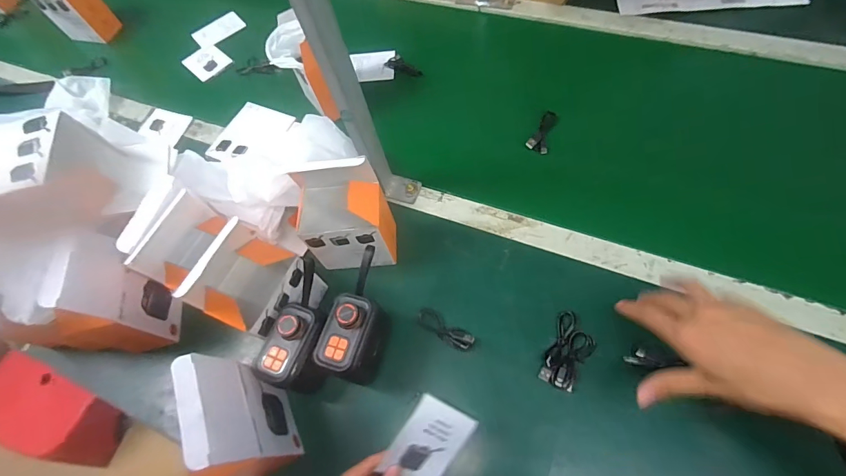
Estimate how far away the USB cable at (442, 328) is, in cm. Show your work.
Edges: (418, 312), (473, 346)
Actual size ≈ 8.1 cm
Apparent size = √((473 − 418)² + (346 − 312)²) = 65 px
Focal length ≈ 410 px
Depth = focal length × actual size ÷ apparent size = 410 × 8.1 ÷ 65 = 51.1 cm
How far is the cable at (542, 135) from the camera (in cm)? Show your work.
Edges: (551, 111), (535, 151)
Actual size ≈ 6.8 cm
Apparent size = √((551 − 535)² + (151 − 111)²) = 43 px
Depth = focal length × actual size ÷ apparent size = 410 × 6.8 ÷ 43 = 64.8 cm
